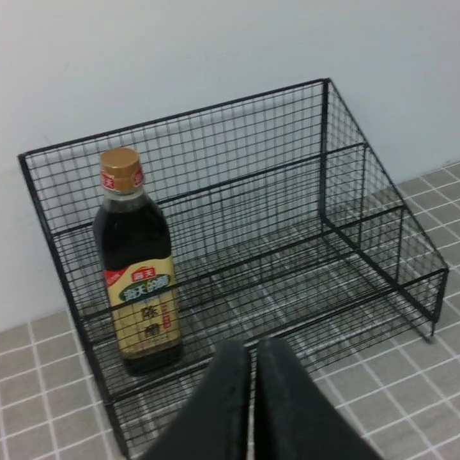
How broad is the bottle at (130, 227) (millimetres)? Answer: 62 mm
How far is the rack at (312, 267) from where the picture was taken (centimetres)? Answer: 73.1 cm
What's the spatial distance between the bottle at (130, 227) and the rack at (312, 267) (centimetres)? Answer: 29.8 cm
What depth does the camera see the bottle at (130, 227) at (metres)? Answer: 0.504 m
